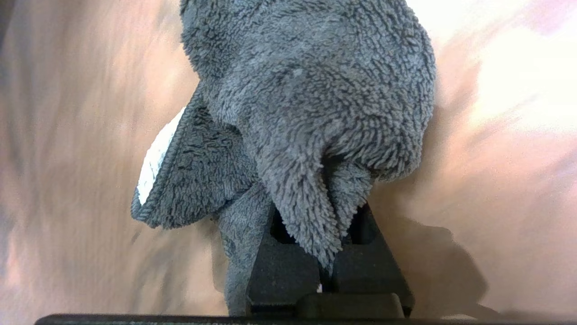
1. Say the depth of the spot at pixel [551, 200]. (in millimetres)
110 millimeters
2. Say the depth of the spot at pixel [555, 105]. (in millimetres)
104 millimeters
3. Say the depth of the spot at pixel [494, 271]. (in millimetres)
120 millimeters
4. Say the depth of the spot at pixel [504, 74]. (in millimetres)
109 millimeters
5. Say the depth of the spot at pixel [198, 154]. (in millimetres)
117 millimeters
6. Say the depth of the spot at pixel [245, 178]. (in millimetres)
123 millimeters
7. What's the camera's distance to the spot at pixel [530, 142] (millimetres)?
109 millimeters
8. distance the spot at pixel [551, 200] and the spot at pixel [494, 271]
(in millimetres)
35 millimeters
